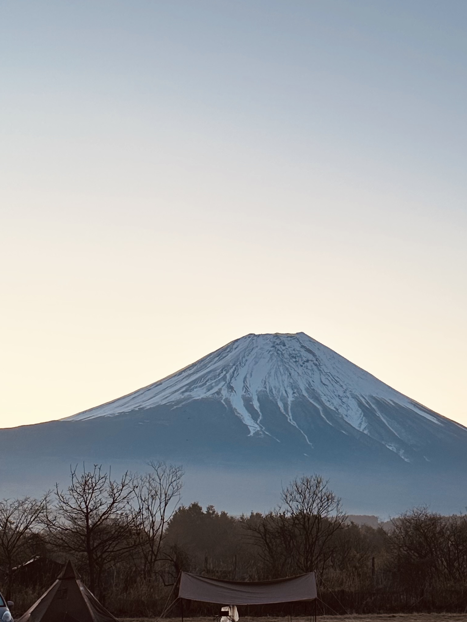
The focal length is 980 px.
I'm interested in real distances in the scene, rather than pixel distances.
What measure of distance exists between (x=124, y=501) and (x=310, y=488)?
1135 cm

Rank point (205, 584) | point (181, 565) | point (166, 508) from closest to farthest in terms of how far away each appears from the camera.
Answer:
point (205, 584)
point (181, 565)
point (166, 508)

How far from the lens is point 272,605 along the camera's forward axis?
3593 cm

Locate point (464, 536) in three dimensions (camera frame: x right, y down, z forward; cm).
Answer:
(1256, 1235, 5224)

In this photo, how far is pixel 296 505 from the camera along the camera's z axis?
73874 millimetres

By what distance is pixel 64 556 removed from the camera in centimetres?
4942

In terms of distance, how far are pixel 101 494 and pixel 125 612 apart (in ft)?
56.5

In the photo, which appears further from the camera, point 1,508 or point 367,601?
point 1,508

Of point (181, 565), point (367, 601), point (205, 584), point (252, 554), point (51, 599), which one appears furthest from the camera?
point (252, 554)

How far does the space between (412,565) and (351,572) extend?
22.2 ft

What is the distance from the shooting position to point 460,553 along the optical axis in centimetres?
5099

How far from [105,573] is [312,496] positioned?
53.3 feet

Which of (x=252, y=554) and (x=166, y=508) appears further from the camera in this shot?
(x=252, y=554)

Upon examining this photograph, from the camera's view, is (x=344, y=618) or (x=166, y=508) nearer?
(x=344, y=618)

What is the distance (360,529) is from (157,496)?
26.1 m

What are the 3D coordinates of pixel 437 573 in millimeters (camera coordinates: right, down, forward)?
(10097, 13121, 47595)

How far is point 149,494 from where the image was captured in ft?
179

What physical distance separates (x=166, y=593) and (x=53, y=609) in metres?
10.8

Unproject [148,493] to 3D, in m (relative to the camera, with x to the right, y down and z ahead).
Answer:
(-4.79, 10.46, 55.43)

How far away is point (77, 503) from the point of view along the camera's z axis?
47.9 m

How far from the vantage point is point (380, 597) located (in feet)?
128

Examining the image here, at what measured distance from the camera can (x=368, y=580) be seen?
4183 cm

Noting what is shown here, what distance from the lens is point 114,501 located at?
45759 mm
